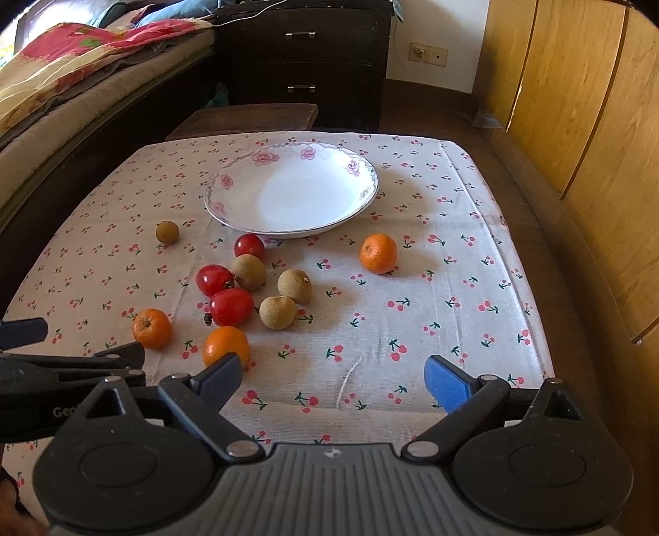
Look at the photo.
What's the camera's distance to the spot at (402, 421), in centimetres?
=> 19.1 cm
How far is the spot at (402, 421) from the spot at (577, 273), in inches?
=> 26.7 in
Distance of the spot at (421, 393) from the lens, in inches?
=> 8.0 in
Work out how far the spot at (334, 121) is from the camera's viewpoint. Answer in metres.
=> 0.991 m
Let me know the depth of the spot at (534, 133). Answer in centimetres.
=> 71.1 cm
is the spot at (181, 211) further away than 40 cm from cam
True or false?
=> False
